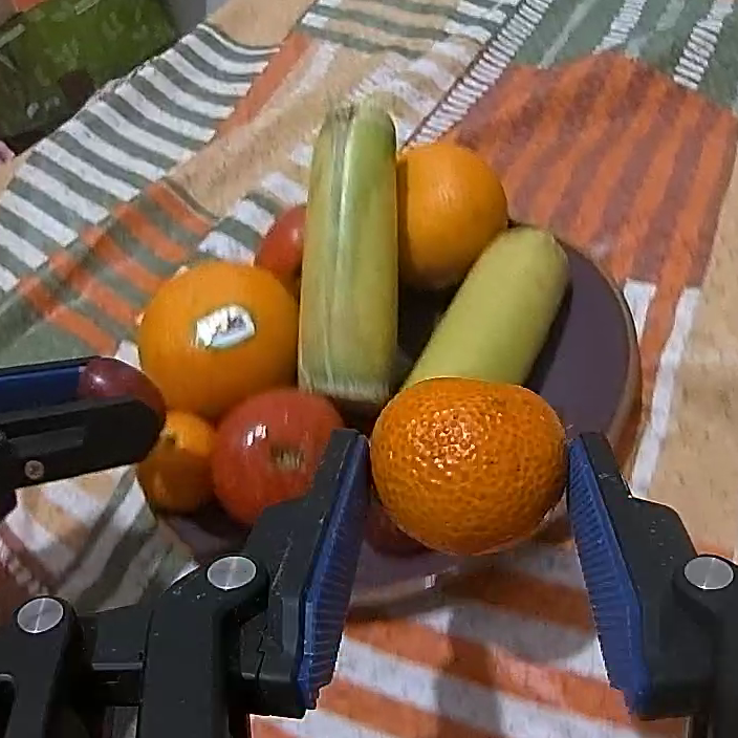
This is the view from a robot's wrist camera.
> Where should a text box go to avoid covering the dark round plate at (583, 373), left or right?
left
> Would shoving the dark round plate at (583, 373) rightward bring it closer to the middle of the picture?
no
